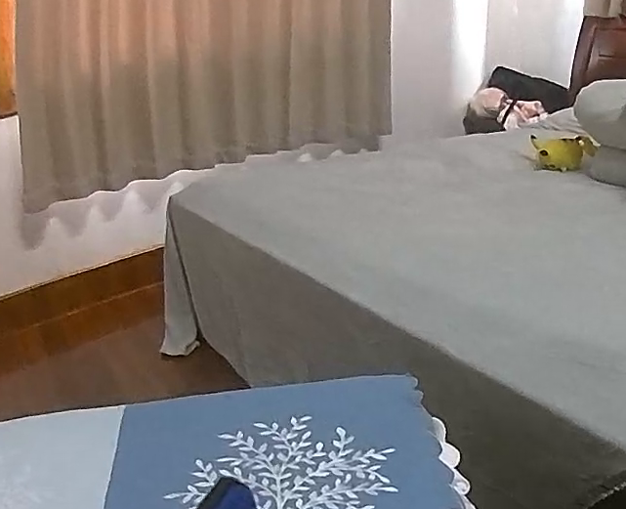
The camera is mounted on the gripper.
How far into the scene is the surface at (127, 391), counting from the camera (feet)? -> 5.6 ft
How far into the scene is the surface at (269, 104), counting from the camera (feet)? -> 7.9 ft
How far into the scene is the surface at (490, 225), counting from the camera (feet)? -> 4.2 ft
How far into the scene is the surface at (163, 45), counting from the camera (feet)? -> 6.9 ft
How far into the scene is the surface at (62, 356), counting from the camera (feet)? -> 6.5 ft
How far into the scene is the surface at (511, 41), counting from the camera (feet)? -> 10.1 ft
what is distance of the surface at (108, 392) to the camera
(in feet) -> 5.6 ft
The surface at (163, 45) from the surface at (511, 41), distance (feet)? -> 6.4 ft
